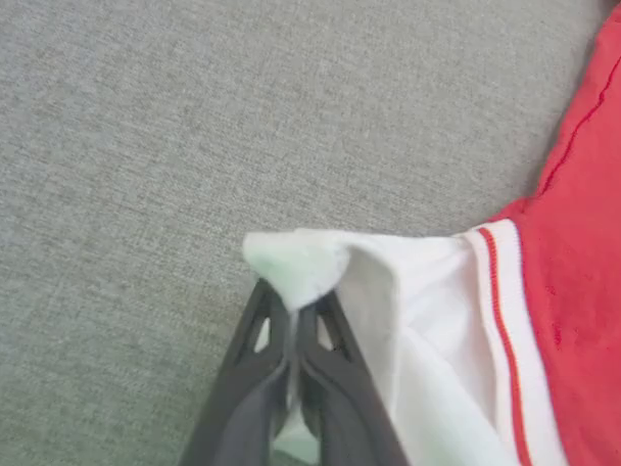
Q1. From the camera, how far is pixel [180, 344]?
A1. It's about 122 mm away.

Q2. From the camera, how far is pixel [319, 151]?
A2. It's about 165 mm away.

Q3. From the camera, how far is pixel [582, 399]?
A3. It's about 144 mm away.

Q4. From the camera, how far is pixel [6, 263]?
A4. It's about 117 mm away.

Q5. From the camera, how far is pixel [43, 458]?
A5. It's about 103 mm away.

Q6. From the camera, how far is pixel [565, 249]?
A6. It's about 170 mm away.

